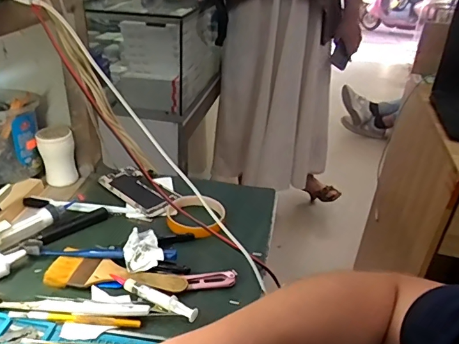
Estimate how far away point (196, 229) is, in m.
0.590
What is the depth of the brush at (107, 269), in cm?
48.8
